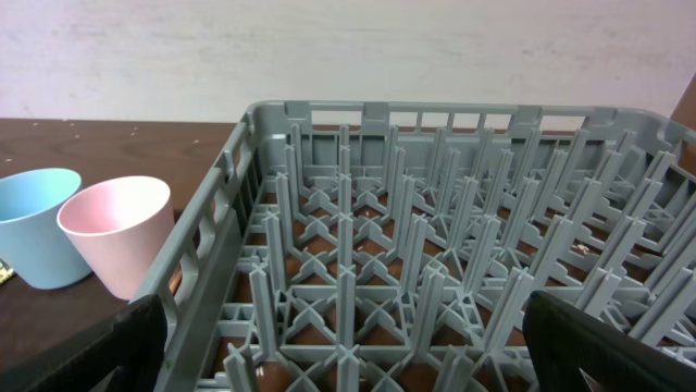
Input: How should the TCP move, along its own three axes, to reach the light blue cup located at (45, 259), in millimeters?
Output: Left by 238 millimeters, down by 91 millimeters, forward by 157 millimeters.
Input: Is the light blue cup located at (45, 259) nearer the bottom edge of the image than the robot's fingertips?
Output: No.
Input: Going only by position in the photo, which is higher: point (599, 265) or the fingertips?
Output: Point (599, 265).
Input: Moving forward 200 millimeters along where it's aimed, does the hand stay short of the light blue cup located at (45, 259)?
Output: No.
